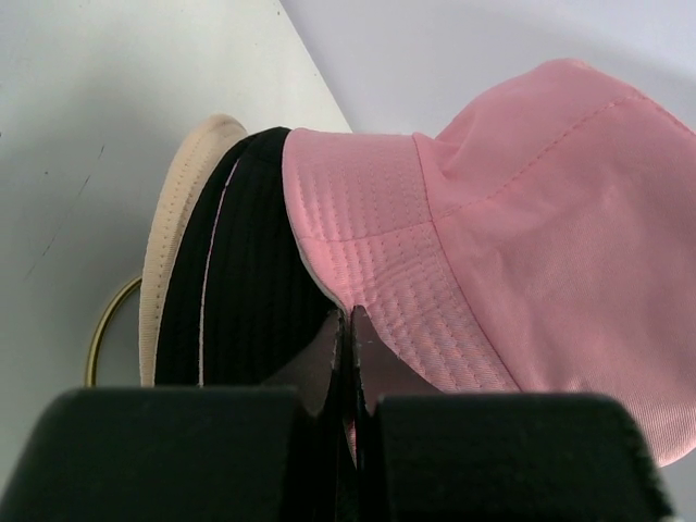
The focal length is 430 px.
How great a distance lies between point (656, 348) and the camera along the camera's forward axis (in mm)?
159

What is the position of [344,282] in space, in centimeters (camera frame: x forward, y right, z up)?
(15.9, 0.0, -0.8)

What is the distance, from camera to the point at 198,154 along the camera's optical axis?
7.00 inches

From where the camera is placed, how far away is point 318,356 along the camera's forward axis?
0.324ft

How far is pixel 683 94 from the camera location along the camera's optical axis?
2.177 ft

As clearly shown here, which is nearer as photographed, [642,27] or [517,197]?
[517,197]

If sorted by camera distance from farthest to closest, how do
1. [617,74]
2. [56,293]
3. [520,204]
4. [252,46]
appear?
[617,74] > [252,46] > [56,293] > [520,204]

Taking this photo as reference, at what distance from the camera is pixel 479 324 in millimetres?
160

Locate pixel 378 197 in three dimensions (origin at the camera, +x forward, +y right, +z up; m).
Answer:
(0.177, 0.015, 0.026)

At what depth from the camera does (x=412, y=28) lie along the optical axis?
1.933 feet

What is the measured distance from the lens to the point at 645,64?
24.34 inches

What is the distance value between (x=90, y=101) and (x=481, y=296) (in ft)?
0.833

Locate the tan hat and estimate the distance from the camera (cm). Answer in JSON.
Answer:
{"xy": [174, 216], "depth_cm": 16.2}

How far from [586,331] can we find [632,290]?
0.026m

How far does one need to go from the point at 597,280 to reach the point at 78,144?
27.8cm

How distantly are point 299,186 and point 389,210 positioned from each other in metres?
0.038

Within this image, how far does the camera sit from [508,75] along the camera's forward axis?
2.133 ft

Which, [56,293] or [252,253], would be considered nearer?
[252,253]
